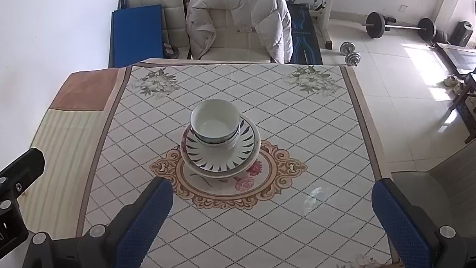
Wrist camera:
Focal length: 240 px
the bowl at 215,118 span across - 115mm
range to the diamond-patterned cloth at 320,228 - 507mm
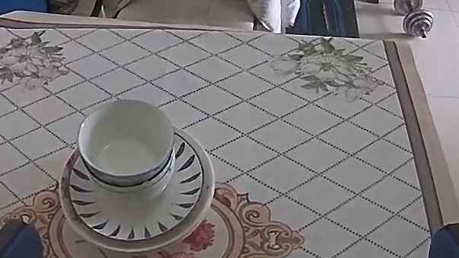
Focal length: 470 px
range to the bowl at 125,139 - 589mm
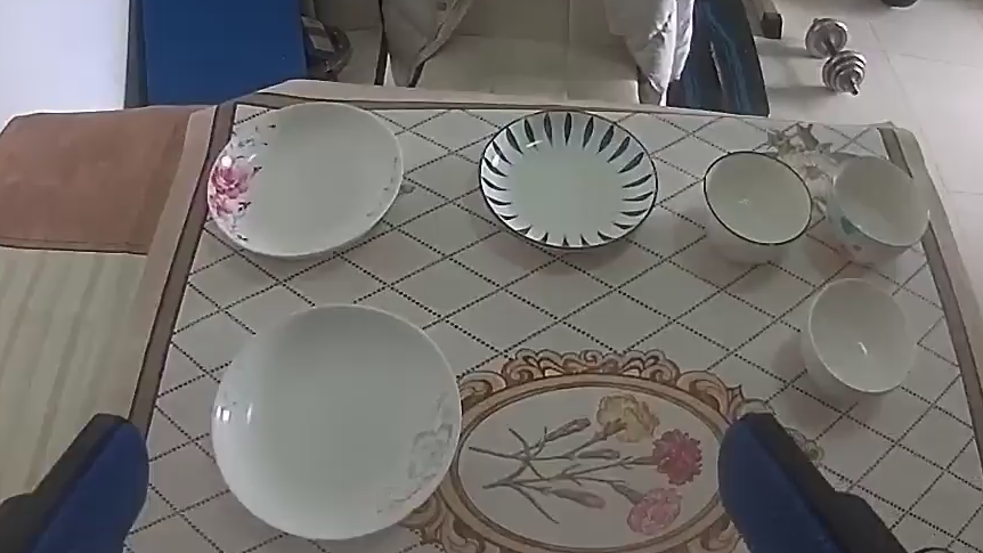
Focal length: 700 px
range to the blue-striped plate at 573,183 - 718mm
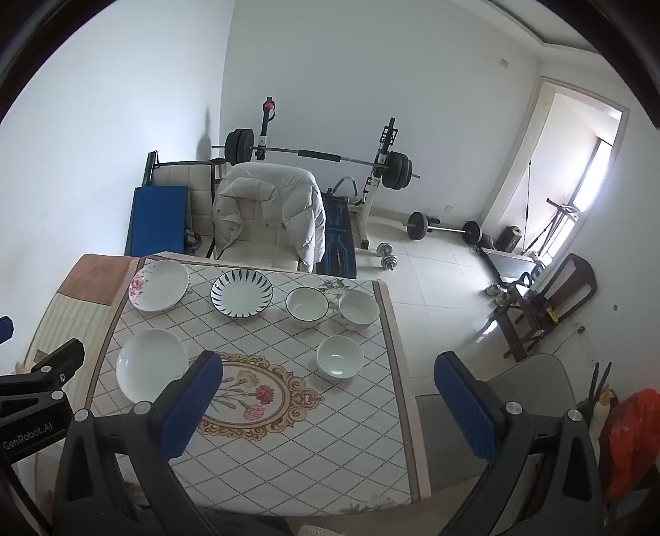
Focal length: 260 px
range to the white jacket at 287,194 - 1163mm
